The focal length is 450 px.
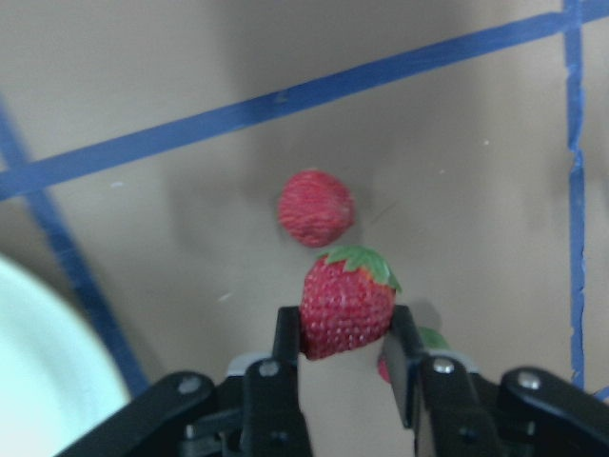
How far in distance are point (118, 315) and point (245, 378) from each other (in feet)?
0.344

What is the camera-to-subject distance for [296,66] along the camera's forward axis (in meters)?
0.176

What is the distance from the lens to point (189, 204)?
18.2 cm

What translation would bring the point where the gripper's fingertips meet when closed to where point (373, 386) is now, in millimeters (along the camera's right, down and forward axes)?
(22, 47, 81)

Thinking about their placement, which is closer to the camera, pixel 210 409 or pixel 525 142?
pixel 210 409

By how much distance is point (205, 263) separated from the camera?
19.2 cm

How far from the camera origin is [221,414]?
10.3cm

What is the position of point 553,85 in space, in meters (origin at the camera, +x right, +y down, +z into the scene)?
(0.114, -0.067, 0.210)

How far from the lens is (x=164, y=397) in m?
0.101

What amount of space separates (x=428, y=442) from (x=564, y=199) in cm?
19.4

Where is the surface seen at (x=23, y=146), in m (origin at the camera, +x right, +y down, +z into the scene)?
(-0.104, -0.029, 0.159)

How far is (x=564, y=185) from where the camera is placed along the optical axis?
0.759 feet

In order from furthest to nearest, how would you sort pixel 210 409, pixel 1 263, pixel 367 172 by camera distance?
1. pixel 367 172
2. pixel 1 263
3. pixel 210 409

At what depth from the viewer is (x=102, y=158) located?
168 millimetres

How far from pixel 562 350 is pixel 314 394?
0.159 metres

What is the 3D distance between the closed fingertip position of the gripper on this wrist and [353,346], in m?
0.013

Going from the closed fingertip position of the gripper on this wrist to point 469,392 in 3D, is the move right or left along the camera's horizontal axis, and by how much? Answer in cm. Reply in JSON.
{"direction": "right", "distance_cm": 2.4}

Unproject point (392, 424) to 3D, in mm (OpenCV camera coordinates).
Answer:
(46, 112, 254)

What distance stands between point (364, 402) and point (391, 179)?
0.124m

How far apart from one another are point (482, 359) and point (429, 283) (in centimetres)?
6.7

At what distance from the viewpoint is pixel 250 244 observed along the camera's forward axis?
0.640ft

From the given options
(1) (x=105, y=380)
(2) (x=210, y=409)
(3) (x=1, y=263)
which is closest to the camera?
(2) (x=210, y=409)

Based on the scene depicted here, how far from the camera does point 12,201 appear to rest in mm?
164

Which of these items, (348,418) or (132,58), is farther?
(348,418)

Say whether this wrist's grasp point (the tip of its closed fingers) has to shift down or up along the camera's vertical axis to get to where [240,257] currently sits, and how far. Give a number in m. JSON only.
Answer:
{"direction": "up", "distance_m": 0.025}

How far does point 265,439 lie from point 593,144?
228mm
